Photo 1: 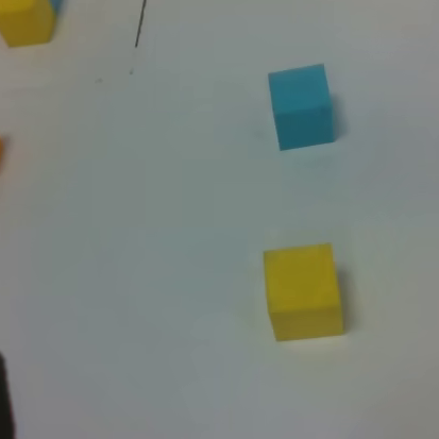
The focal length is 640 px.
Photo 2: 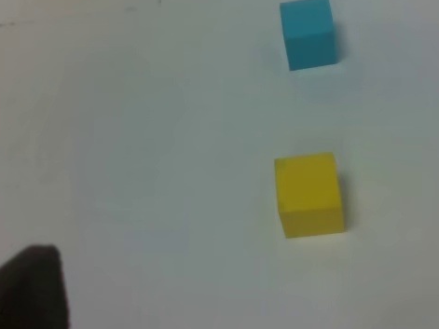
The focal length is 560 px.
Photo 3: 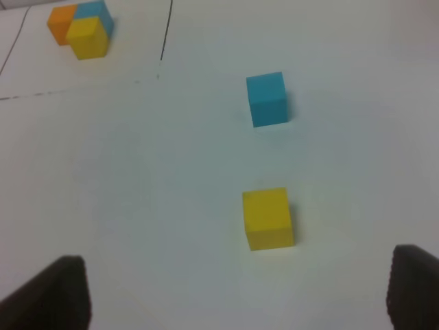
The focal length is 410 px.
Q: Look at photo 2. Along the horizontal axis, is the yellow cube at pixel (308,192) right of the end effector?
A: Yes
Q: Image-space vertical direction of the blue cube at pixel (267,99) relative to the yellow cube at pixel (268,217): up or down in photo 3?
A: up
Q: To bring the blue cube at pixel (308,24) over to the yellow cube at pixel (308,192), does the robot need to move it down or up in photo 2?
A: down
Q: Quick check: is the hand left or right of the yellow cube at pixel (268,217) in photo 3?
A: left
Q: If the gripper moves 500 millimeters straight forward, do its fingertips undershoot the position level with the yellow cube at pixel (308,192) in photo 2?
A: No
